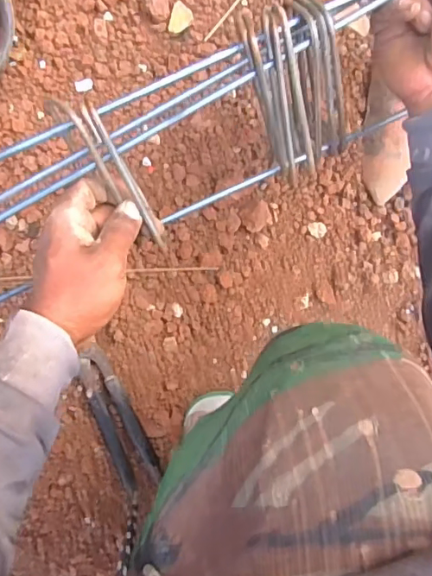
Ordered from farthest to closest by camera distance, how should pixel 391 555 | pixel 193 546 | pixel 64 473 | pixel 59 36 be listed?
pixel 64 473 → pixel 59 36 → pixel 193 546 → pixel 391 555

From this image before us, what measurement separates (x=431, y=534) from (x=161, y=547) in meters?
0.142

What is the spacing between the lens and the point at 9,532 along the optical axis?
1.170 ft

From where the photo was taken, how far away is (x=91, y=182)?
43.1cm

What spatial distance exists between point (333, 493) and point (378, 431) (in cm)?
3.4

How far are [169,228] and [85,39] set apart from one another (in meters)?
0.257

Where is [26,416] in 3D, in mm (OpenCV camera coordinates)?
(-126, 83, 358)

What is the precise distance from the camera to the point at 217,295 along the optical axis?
64.6 centimetres

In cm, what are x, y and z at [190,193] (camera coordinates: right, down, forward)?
(-3.2, -11.9, 63.7)

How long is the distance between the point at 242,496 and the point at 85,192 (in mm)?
266

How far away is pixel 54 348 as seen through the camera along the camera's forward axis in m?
0.375

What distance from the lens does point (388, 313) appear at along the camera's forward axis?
685mm

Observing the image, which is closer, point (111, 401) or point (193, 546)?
point (193, 546)

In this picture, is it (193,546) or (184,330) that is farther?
(184,330)

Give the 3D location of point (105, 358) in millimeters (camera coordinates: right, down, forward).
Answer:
(-134, 82, 646)

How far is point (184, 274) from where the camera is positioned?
2.104 ft

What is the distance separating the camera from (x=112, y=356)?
647 mm

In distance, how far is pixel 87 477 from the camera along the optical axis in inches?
26.11

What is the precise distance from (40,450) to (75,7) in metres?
0.514

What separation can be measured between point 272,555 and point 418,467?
7.9cm

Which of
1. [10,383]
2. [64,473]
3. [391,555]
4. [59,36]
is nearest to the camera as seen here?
[391,555]

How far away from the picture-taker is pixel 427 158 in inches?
16.53

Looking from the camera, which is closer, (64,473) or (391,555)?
(391,555)
